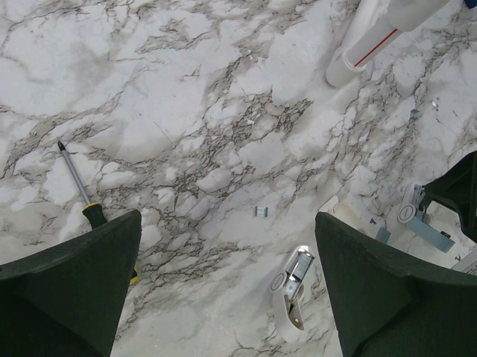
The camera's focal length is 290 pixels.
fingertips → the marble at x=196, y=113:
216 mm
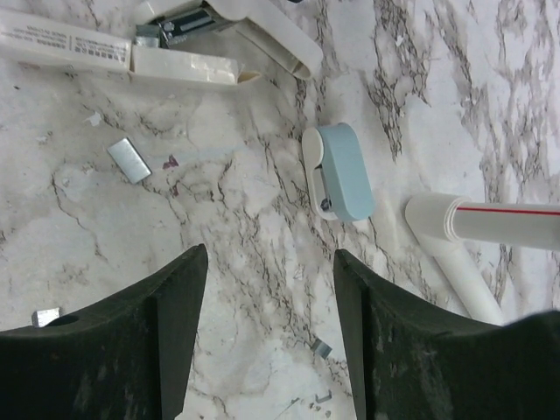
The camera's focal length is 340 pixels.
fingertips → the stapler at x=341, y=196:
80 mm
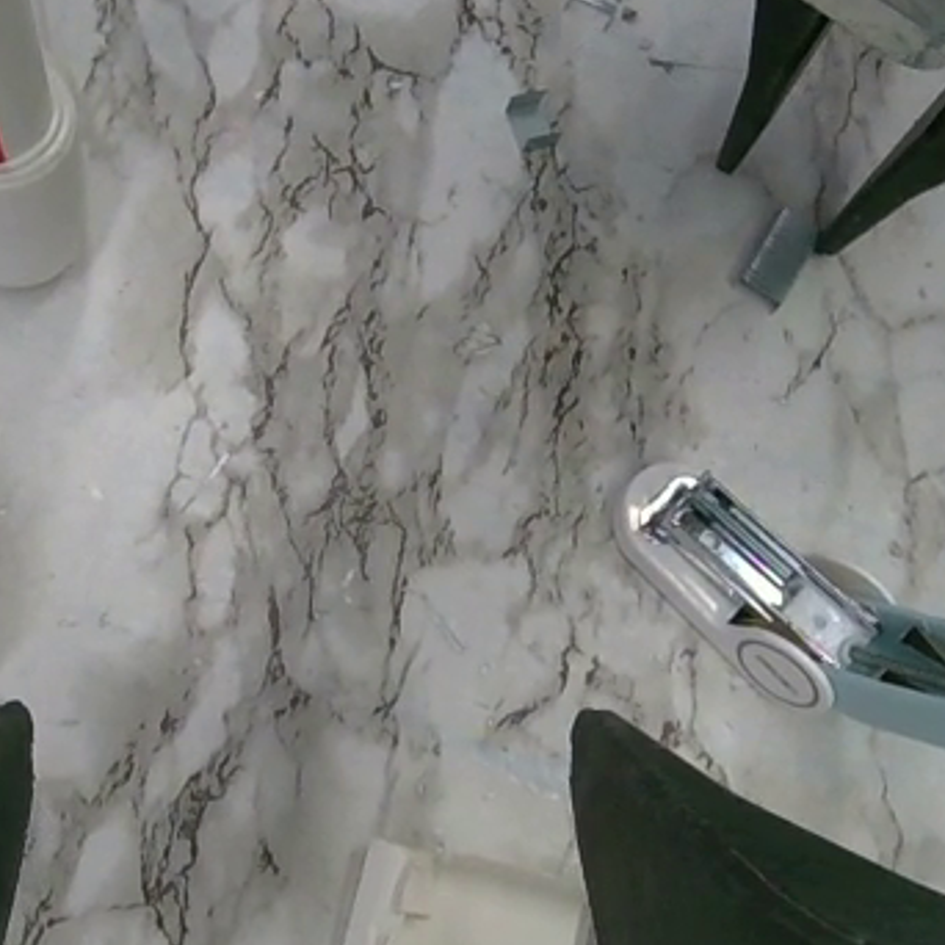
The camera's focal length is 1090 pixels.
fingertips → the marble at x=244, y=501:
110 mm
